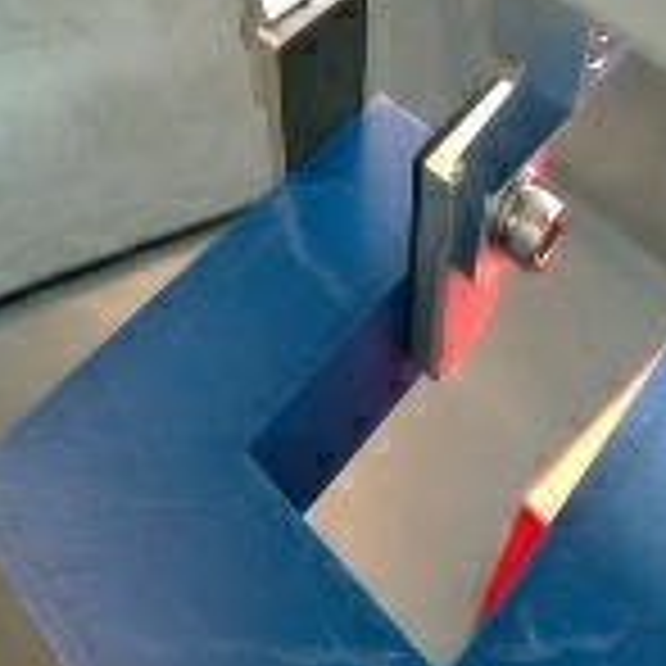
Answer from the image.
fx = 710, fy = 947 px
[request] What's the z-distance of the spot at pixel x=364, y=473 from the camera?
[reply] 31.0 cm
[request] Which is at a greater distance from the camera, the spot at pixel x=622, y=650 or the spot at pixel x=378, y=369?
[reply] the spot at pixel x=378, y=369
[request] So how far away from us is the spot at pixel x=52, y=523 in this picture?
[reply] 11.1 cm
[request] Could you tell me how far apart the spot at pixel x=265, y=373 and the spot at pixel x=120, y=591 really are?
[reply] 3.6 cm
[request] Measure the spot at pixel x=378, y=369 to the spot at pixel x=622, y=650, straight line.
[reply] 6.0 cm
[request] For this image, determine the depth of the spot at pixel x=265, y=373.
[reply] 12.3 cm
